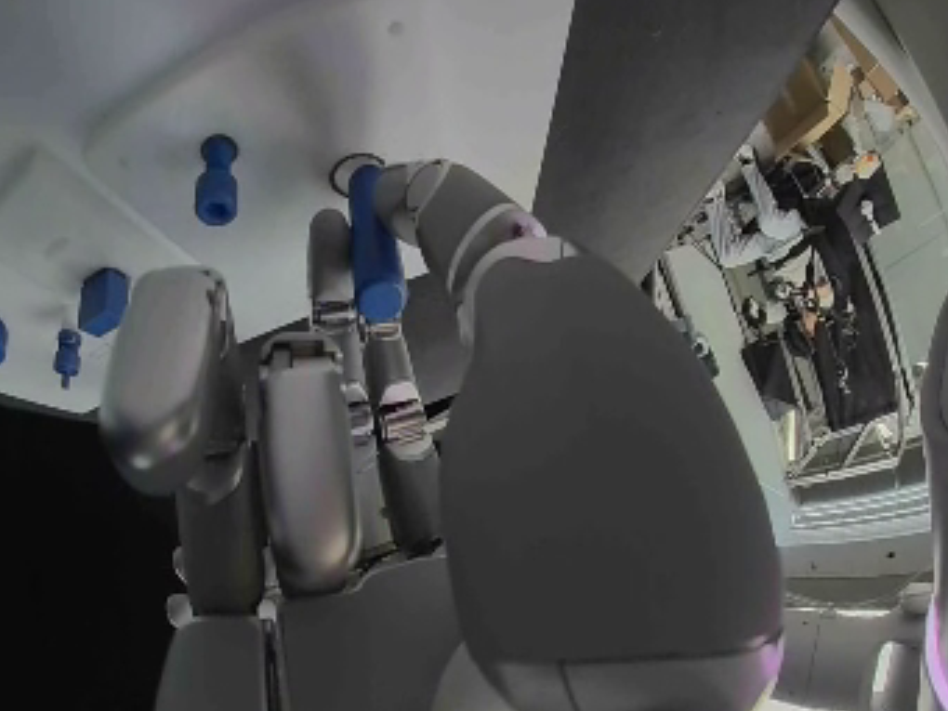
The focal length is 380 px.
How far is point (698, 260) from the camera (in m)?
3.074
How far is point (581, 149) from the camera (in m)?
0.185
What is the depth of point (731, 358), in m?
2.767
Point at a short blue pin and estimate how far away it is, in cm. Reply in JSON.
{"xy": [221, 179], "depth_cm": 9.2}
